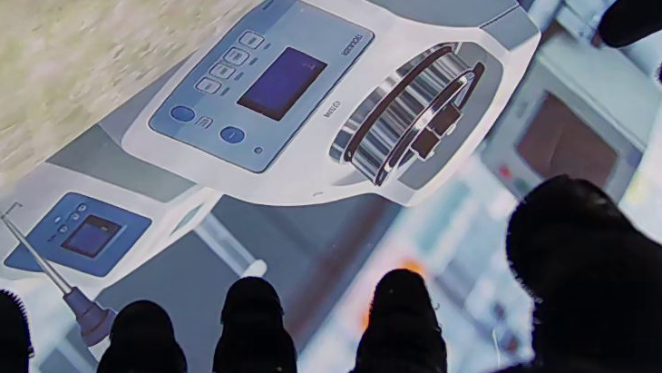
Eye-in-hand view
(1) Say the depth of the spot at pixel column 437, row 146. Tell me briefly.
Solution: The distance from the camera to the spot at pixel column 437, row 146 is 0.778 metres.
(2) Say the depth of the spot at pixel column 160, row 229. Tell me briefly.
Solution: The distance from the camera to the spot at pixel column 160, row 229 is 0.568 metres.
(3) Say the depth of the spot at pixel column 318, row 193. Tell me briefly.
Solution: The distance from the camera to the spot at pixel column 318, row 193 is 0.665 metres.
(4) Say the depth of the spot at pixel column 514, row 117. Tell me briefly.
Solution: The distance from the camera to the spot at pixel column 514, row 117 is 0.871 metres.
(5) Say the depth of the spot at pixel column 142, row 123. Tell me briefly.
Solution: The distance from the camera to the spot at pixel column 142, row 123 is 0.598 metres.
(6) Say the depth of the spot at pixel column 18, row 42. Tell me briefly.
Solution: The distance from the camera to the spot at pixel column 18, row 42 is 0.256 metres.
